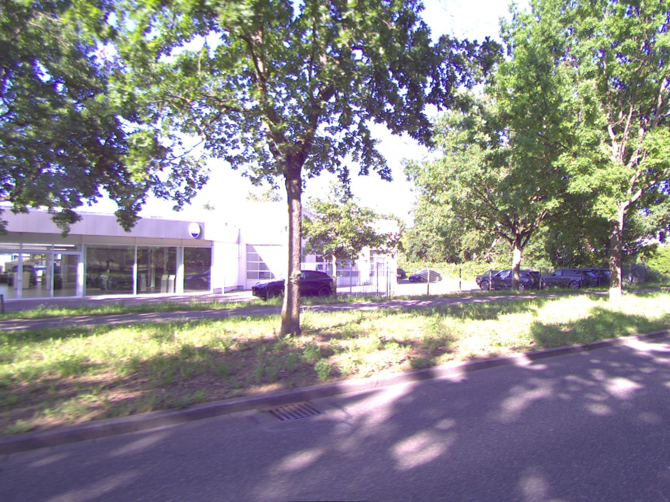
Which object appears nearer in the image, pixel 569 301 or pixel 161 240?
pixel 569 301

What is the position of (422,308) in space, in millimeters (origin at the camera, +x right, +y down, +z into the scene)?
(2396, 1526, 11286)

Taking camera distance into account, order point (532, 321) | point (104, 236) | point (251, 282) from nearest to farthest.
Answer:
point (532, 321) < point (104, 236) < point (251, 282)

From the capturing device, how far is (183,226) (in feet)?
84.0

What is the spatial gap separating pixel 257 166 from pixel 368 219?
929 centimetres

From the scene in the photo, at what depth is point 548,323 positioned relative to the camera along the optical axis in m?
9.08

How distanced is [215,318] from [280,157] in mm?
4174

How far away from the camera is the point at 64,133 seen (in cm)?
980

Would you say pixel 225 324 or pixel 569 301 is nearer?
pixel 225 324

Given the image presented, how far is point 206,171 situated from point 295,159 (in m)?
2.71

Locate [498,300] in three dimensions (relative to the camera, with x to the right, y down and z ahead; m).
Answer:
(5.41, 1.57, 13.68)

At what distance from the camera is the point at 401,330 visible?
26.2 feet

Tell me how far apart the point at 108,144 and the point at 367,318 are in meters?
7.98

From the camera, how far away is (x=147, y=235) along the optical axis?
2540 centimetres

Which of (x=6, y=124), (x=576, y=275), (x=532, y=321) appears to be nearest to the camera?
(x=532, y=321)

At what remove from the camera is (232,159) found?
928 centimetres

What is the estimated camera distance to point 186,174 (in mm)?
9249

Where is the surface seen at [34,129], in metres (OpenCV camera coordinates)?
(-7.25, -2.83, 9.93)

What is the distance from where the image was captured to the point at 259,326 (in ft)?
28.1

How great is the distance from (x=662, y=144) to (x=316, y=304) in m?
10.8

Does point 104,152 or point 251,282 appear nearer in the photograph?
point 104,152

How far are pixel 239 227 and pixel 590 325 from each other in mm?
26381

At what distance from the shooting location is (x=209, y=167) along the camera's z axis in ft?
30.6
